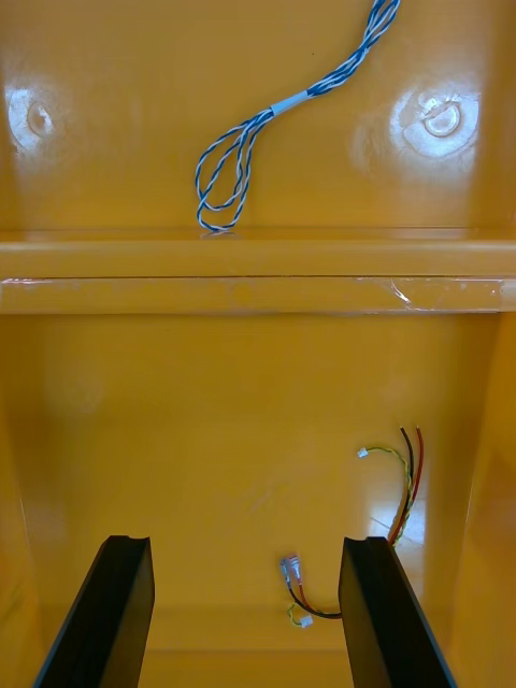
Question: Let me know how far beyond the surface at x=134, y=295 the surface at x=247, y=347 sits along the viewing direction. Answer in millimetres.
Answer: 66

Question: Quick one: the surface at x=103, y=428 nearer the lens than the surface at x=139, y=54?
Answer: no

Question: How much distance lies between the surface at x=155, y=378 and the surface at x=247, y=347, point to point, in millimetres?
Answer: 59

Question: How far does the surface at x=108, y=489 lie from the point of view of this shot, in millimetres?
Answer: 278

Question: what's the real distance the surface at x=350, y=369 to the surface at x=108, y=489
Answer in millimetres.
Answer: 175

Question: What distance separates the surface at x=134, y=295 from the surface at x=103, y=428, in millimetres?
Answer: 117

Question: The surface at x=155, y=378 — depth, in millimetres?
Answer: 257

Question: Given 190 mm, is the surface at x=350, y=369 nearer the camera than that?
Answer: no

